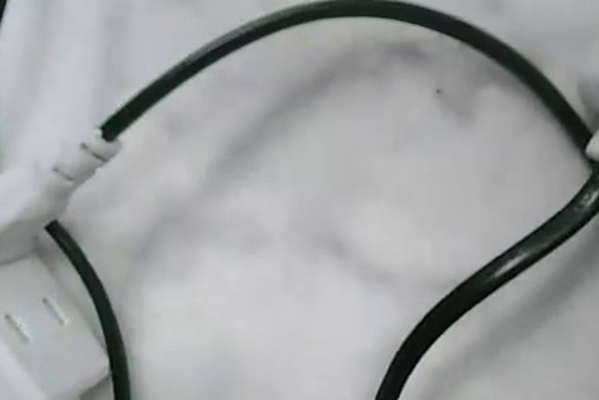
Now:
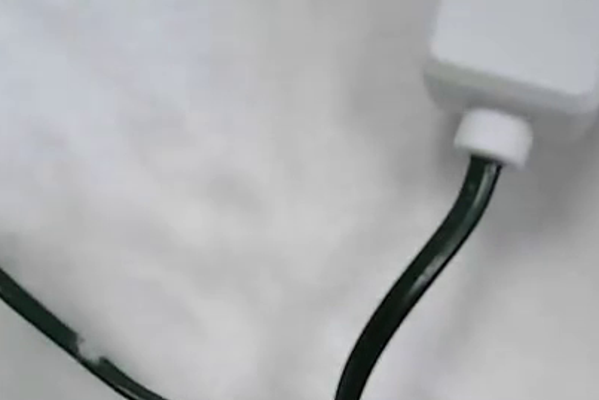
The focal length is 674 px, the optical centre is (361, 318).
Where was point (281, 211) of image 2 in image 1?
out of view
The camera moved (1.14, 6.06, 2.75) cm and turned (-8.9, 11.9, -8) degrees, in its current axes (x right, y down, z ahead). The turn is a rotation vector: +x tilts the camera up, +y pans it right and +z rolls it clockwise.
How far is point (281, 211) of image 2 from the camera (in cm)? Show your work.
Match in image 1: out of view, so can't triangulate
Depth by eye ≈ 12.6 cm
